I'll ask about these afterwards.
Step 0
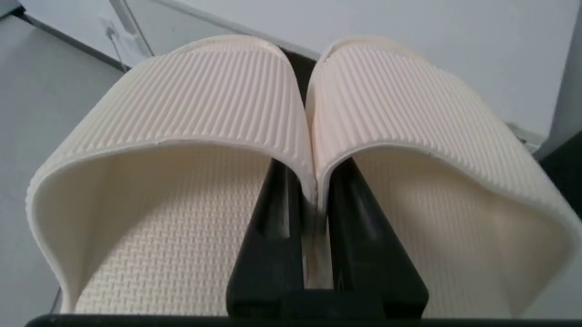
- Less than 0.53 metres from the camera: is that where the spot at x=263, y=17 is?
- Yes
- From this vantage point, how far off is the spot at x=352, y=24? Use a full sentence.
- From where the picture was taken, the spot at x=352, y=24 is about 0.400 metres away.
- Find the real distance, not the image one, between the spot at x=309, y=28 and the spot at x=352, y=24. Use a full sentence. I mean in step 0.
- The distance of the spot at x=309, y=28 from the spot at x=352, y=24 is about 0.058 metres.
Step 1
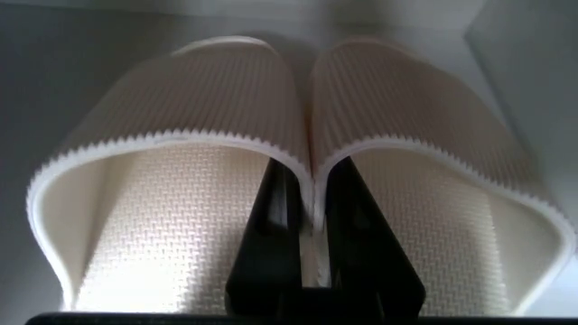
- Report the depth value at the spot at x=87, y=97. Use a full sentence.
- As far as I can tell, the spot at x=87, y=97 is 0.213 metres from the camera.
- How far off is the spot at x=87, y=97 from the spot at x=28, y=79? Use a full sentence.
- In the real scene, the spot at x=28, y=79 and the spot at x=87, y=97 are separated by 0.050 metres, point to point.
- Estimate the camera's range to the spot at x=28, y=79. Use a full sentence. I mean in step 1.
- The spot at x=28, y=79 is at a depth of 0.218 metres.
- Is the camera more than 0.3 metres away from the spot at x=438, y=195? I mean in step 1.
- No
